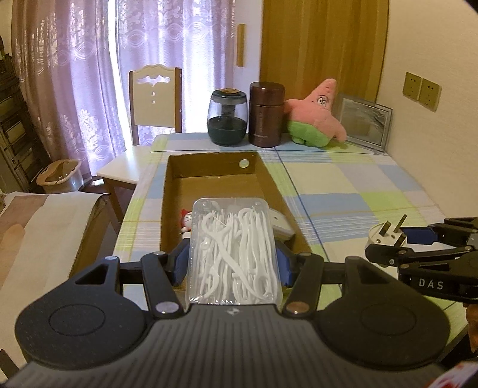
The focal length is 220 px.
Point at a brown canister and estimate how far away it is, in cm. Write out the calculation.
Pixel: (266, 115)
Opposite edges: (248, 114), (284, 115)
Size in pixels = √((284 − 248)² + (115 − 114)²) = 36 px
Actual size ≈ 10.8 cm
Distance from the camera = focal length × actual size / size in pixels = 220 × 10.8 / 36 = 66.0 cm
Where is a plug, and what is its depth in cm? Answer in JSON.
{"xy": [385, 237], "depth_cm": 18.6}
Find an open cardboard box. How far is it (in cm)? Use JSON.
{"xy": [209, 167], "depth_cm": 53.0}
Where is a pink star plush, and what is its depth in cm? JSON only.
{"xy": [317, 118], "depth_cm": 62.4}
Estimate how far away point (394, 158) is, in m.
0.669
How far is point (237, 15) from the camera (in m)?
1.009
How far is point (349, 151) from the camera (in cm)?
69.1
